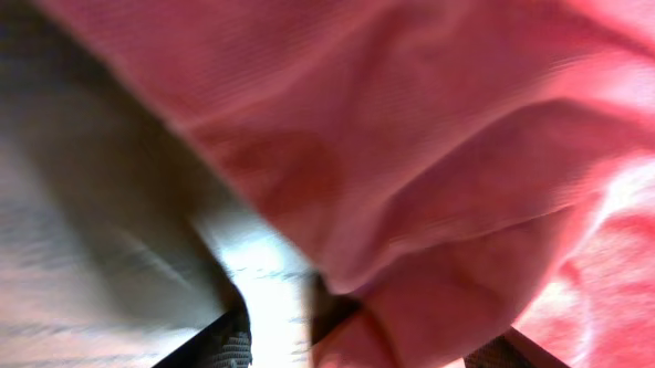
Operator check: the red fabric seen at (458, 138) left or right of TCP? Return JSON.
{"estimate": "right"}

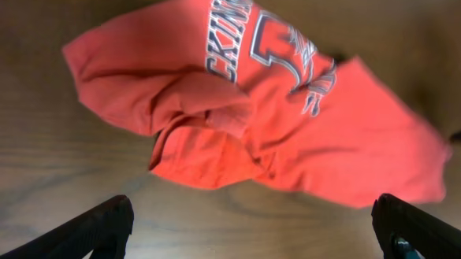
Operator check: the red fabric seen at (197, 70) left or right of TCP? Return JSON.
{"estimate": "left"}

